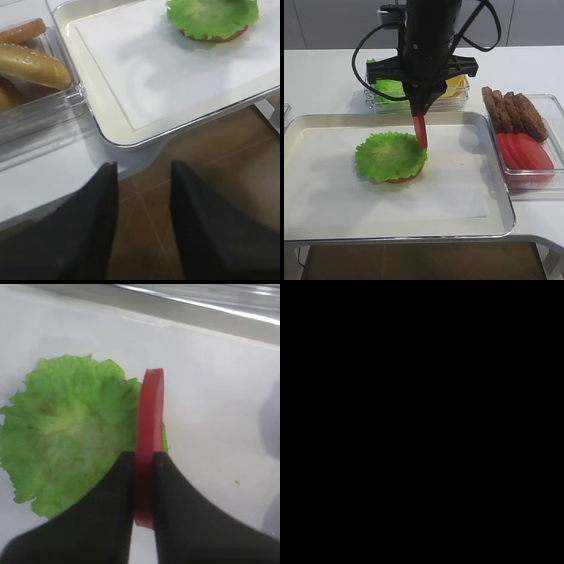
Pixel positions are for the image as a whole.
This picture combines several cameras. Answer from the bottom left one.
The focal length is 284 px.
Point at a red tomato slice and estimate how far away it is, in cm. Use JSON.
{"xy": [150, 406], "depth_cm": 11.5}
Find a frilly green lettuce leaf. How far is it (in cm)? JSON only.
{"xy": [68, 453], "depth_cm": 22.9}
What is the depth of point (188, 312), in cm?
20.5
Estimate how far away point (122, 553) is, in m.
0.067
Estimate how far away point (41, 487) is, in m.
0.228
